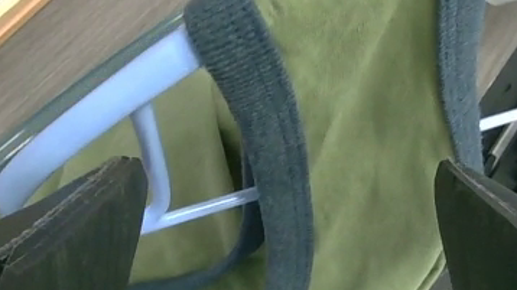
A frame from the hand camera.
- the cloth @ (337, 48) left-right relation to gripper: Right.
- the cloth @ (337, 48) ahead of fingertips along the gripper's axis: 1.7 cm.
